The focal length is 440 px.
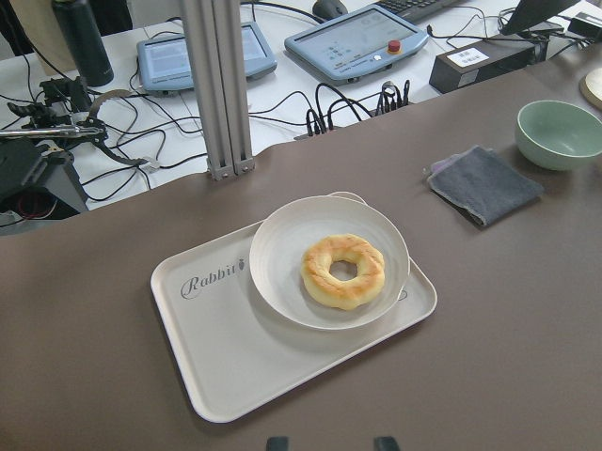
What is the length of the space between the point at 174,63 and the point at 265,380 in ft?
2.602

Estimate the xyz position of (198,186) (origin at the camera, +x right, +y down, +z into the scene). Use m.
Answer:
(-0.153, -0.062, 0.654)

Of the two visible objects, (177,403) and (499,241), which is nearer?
(177,403)

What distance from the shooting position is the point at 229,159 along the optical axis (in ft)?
2.088

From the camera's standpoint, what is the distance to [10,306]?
0.530 metres

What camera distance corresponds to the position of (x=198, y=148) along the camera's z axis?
865 mm

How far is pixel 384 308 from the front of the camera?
51.5cm

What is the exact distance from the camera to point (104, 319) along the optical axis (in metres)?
0.521

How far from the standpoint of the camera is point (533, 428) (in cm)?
44.9

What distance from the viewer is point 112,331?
51.2 centimetres

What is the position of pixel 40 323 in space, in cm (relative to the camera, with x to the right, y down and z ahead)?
(-30.8, 11.3, 51.6)

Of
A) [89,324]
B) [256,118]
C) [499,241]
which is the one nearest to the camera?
[89,324]

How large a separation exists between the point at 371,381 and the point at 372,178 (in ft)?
1.016

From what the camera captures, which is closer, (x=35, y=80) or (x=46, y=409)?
(x=46, y=409)

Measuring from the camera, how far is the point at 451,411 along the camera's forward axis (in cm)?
45.9

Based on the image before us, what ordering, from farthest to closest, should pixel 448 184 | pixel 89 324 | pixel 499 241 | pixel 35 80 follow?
pixel 35 80 → pixel 448 184 → pixel 499 241 → pixel 89 324

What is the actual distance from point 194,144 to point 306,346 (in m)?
0.528

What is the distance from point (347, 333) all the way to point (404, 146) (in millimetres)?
346

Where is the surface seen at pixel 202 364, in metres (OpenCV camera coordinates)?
(-0.110, 0.151, 0.486)

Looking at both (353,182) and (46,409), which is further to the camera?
(353,182)

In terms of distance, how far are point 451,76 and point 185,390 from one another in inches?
32.26

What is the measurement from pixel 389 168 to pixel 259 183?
0.204 m

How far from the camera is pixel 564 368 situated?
19.20 inches
